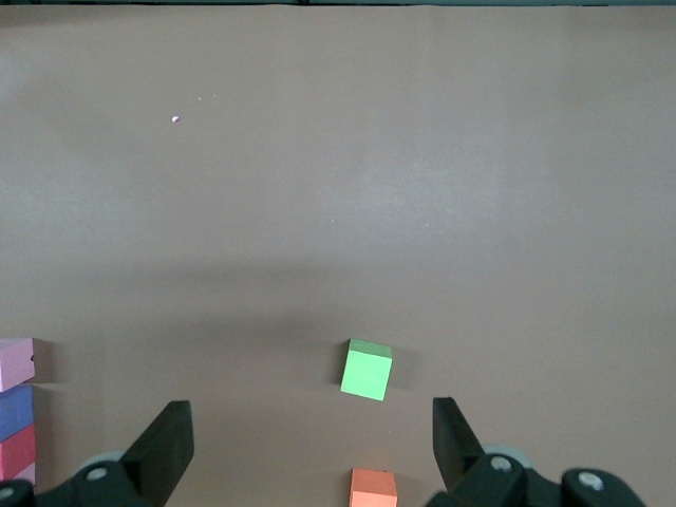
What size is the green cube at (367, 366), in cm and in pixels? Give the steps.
Physical size ≈ 7.8 cm
Opposite edges: (360, 397), (373, 342)
Size in the image = sqrt((373 - 360)^2 + (397 - 342)^2) = 57 px
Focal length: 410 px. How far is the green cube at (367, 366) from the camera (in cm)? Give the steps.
Distance from the camera = focal length * physical size / size in the image = 410 * 7.8 / 57 = 56.1 cm
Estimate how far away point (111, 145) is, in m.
0.591
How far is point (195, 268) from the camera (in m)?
0.602
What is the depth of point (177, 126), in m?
0.588
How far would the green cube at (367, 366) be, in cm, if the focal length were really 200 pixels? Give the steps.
Distance from the camera = focal length * physical size / size in the image = 200 * 7.8 / 57 = 27.4 cm
